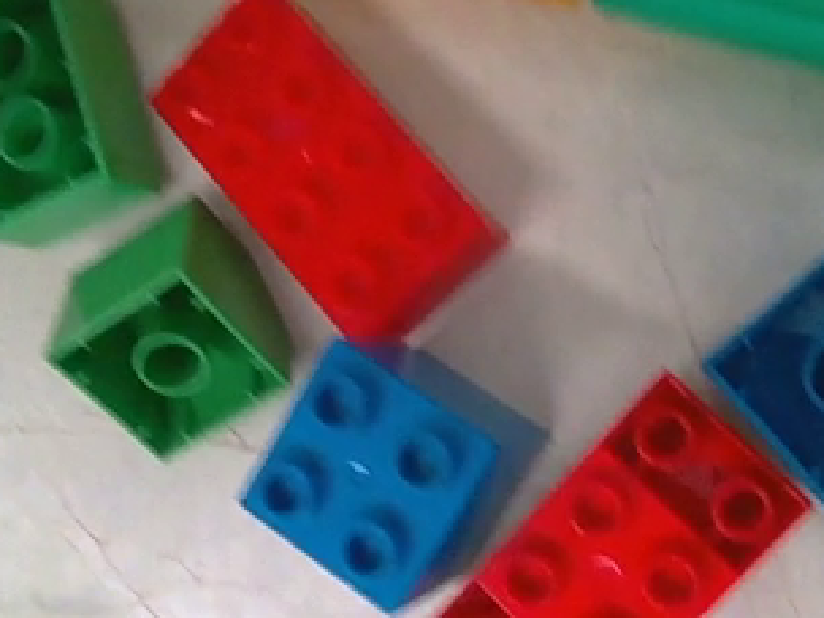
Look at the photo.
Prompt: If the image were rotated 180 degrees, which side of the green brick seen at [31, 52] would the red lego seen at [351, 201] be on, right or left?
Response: Left

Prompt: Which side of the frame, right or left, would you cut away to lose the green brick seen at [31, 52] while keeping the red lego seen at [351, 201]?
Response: Left

